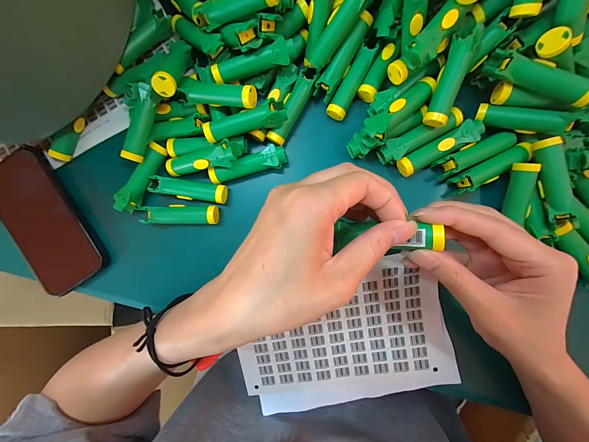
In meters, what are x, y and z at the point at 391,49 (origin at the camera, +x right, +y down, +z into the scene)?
(0.094, -0.165, 0.244)

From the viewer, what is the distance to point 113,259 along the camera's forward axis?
320mm

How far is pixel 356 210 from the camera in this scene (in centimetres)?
19.3

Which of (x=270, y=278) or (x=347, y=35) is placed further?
(x=347, y=35)

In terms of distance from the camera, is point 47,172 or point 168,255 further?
point 168,255

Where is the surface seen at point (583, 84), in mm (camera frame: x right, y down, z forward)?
(226, -106, 197)

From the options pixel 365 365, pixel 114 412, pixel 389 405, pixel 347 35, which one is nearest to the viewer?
pixel 114 412

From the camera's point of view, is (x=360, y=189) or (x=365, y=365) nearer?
(x=360, y=189)

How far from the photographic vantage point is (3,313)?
59.2cm

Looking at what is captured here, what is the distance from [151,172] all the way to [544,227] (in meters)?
0.39

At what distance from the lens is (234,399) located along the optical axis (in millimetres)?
280

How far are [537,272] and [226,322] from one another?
185 mm

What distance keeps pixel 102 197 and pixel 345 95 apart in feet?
1.00

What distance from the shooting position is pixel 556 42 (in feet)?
0.63

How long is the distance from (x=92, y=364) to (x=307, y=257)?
0.20 m

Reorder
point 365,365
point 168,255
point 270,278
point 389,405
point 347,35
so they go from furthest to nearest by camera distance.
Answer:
point 168,255 > point 389,405 > point 365,365 > point 347,35 > point 270,278

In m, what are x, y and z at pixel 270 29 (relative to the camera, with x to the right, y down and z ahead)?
(-0.023, -0.178, 0.235)

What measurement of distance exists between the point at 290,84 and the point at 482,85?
187mm

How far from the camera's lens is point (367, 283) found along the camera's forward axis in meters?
0.25

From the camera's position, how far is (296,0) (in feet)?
0.77

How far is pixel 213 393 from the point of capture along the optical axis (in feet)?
0.90

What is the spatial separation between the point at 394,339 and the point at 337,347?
5.9cm

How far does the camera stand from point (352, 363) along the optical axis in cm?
26.4
